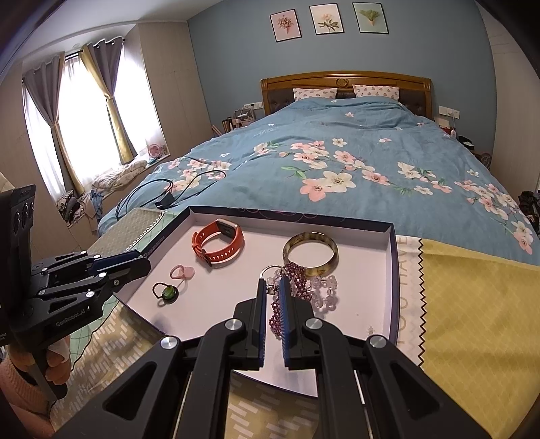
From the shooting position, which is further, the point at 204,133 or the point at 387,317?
the point at 204,133

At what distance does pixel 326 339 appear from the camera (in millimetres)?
67

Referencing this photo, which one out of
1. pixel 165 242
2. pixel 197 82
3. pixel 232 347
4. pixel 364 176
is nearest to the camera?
pixel 232 347

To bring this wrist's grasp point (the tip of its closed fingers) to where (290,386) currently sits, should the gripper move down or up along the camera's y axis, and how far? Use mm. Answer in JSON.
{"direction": "down", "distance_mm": 80}

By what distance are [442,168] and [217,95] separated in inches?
106.46

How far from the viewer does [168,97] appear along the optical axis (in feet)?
6.090

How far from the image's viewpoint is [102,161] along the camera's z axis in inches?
66.75

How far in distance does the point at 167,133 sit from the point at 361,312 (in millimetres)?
2601

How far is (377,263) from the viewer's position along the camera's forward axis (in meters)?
0.203

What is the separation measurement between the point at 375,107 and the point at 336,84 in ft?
1.824

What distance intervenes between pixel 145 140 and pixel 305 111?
201.8 centimetres

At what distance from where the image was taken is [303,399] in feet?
0.385

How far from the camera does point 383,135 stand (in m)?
0.881

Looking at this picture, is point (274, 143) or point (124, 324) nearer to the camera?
point (124, 324)

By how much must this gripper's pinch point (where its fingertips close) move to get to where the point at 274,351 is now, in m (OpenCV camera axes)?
(0.002, 0.061, 0.024)

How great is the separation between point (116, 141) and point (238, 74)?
5.435ft

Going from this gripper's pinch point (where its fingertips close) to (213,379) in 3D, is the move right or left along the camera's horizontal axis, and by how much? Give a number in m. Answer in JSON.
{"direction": "left", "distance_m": 0.018}

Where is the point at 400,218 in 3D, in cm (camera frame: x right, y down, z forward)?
(25.5, -3.0, 35.3)

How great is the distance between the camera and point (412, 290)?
16.7 centimetres

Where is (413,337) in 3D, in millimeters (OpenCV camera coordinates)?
(123, 90, 132)

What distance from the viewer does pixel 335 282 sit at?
0.624 feet

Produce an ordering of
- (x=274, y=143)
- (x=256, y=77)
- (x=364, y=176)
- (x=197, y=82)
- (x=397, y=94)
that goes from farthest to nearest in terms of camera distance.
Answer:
(x=197, y=82)
(x=256, y=77)
(x=397, y=94)
(x=274, y=143)
(x=364, y=176)

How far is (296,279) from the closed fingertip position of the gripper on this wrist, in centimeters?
5.9

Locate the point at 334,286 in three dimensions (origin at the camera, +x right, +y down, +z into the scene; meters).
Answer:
(0.061, 0.050, 0.189)

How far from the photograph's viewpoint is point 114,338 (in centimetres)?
17.1

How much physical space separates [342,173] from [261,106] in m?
2.123

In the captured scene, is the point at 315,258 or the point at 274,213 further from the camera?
the point at 274,213
